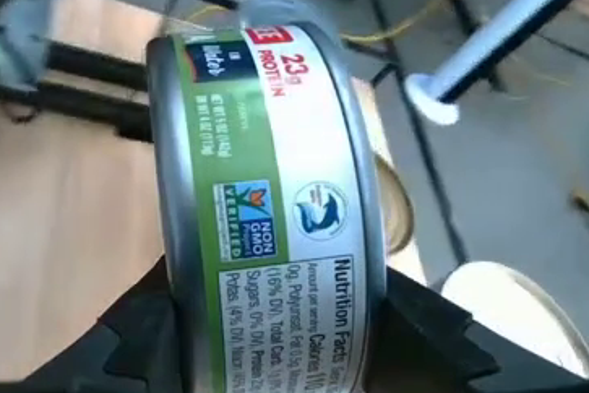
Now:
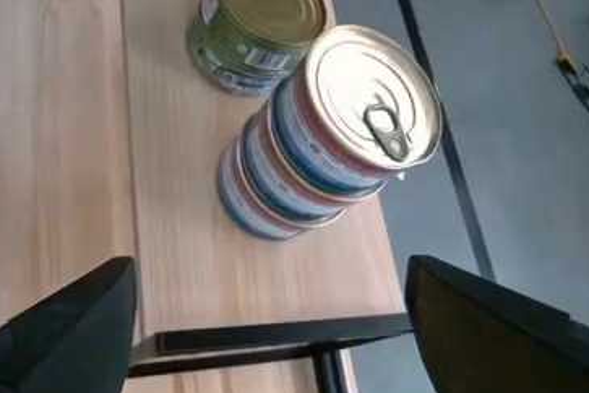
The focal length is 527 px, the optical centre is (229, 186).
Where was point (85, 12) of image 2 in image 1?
[113, 163]
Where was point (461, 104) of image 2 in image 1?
[481, 240]
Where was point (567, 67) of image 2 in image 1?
[583, 206]
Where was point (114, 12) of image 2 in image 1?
[147, 164]
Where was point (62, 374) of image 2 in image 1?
on the gripper
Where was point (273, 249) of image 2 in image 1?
out of view
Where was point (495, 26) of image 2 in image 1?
[510, 162]
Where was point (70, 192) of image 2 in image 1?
hidden
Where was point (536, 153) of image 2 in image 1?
[560, 295]
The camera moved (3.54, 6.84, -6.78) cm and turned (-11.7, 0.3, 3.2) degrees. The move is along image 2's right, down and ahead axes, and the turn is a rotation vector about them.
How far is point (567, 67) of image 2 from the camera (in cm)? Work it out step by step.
Same point in image 1: (583, 206)
Lens distortion: small
Without the rotation = (583, 206) rotated by (11.7, -0.3, -3.2) degrees = (583, 78)
Parallax in x = 583 − 567 = 16 px
Pixels from centre = 583 − 229 = 354 px
Depth = (focal length × move right − pixels from centre × move ahead) / parallax = (527 × 3.54 − 354 × (-6.78)) / 16 = (1865.58 − (-2400.12)) / 16 = 4265.7 / 16 = 266.6 cm
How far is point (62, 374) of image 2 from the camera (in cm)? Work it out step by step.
Same point in image 1: it moves with the camera, so can't triangulate
Depth by eye ≈ 7.0 cm
